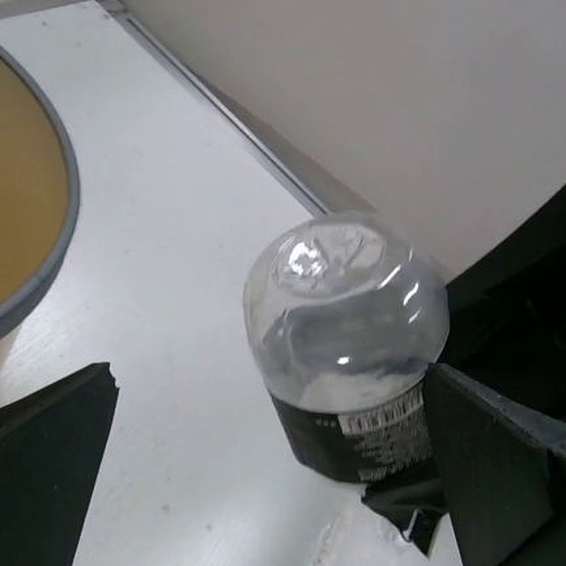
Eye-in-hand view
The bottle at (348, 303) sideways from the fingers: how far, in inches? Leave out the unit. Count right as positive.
0.9

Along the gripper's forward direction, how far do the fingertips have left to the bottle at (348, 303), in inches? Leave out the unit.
0.4

